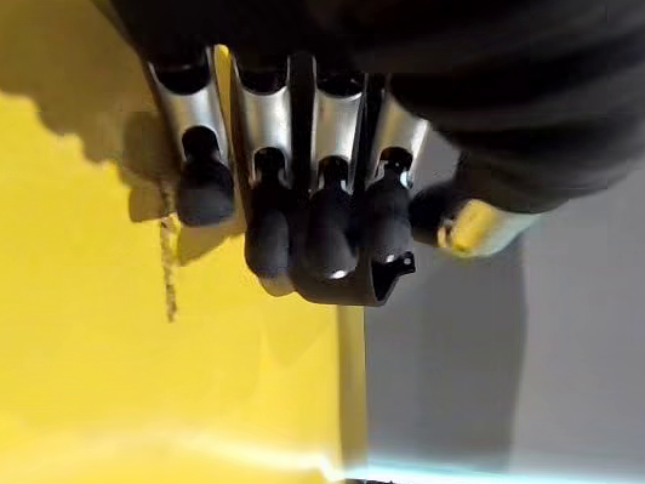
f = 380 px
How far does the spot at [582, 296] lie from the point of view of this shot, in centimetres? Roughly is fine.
65 centimetres
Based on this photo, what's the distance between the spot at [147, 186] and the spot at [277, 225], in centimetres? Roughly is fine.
5 centimetres
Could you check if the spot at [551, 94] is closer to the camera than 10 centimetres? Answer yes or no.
Yes
